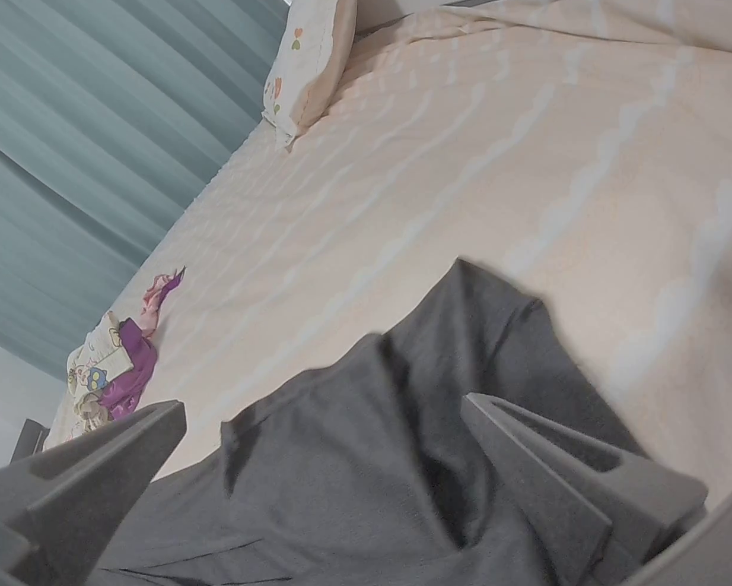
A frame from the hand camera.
Of pixel column 177, row 348 and pixel column 128, row 97, which one is farther from the camera? Answer: pixel column 128, row 97
If I'm looking through this camera, how far away is pixel column 252, row 352? Measure in centimetres. Leave out the unit. Answer: 27.6
I'd like the distance from the camera to pixel column 583, row 396. Measure in centimetres. Leave out the unit. Answer: 10.3
How far into the scene is pixel column 348, row 138, counting from the camera? Measure in centimetres. Leave out the unit. Answer: 38.7
Which is the more distant of pixel column 156, row 434 and pixel column 297, row 494? Answer: pixel column 297, row 494
What is the distance between pixel column 297, row 494 and pixel column 348, row 138, measured point to point? Measure in centimetres. Leave out the unit. Answer: 39.9
